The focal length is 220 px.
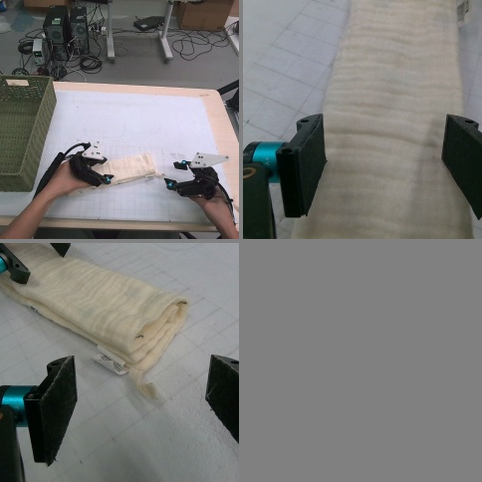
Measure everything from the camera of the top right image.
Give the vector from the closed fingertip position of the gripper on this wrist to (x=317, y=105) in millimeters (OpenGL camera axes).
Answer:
(-39, 16, -23)

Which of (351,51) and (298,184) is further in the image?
(351,51)

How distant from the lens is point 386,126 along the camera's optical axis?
0.327 ft

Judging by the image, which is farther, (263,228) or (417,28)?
(417,28)

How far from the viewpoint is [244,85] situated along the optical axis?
14.2 centimetres

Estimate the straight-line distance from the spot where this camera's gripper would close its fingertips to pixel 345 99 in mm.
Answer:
29

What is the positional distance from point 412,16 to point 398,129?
0.11m

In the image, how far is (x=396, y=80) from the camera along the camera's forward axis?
0.378 feet

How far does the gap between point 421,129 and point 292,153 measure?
61 millimetres

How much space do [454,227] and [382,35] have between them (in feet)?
0.41

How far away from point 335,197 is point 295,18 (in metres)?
0.14

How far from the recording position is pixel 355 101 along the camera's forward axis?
4.74 inches

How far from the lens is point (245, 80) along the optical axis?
0.472 feet

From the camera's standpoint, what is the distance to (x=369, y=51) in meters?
0.14

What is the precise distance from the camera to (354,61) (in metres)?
0.13

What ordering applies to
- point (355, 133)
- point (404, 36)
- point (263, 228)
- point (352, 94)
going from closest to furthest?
point (263, 228) < point (355, 133) < point (352, 94) < point (404, 36)

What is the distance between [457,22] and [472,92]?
0.198ft

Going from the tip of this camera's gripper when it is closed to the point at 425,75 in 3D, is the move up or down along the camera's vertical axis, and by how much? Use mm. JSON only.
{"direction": "up", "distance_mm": 32}

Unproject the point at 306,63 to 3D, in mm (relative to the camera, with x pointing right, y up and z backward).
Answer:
(-40, 40, -152)

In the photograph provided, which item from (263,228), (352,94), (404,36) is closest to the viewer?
(263,228)

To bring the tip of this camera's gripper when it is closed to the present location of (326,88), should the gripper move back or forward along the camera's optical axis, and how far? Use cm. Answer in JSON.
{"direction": "forward", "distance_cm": 2.9}

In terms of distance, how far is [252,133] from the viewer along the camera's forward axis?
12.7cm

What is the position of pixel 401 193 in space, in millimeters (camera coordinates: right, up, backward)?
(16, -30, -89)

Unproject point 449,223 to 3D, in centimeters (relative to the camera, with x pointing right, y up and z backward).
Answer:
(3.8, -4.6, -9.4)

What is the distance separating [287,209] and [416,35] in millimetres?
141

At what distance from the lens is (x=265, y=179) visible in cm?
6.1

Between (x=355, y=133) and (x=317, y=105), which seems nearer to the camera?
(x=355, y=133)
